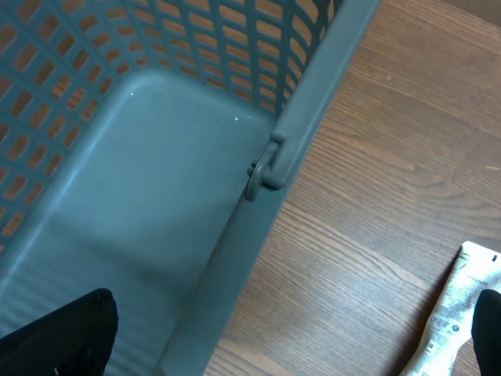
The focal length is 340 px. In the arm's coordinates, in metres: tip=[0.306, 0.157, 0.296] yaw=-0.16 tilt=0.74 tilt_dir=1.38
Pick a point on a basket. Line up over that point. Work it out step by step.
Basket: pixel (141, 104)
Where the gripper would land: (282, 292)
Offset right in the picture ≈ -0.179 m
Offset up in the picture ≈ 0.221 m
Picture right, in the arm's axes = (cos(yaw), sin(yaw)) = (cos(-0.16), sin(-0.16)) = (0.987, -0.159)
Picture up, in the arm's axes = (-sin(yaw), cos(yaw)) = (0.159, 0.987)
Move = offset right × picture right + offset up × picture up = -0.179 × (0.987, -0.159) + 0.221 × (0.159, 0.987) = (-0.142, 0.247) m
Goal = tip + move = (0.306, 0.157) + (-0.142, 0.247) = (0.164, 0.404) m
Length of the move = √((-0.142)² + 0.247²) = 0.285 m
Lined up before the move (within 0.02 m)? 0.285 ≥ 0.02, so no
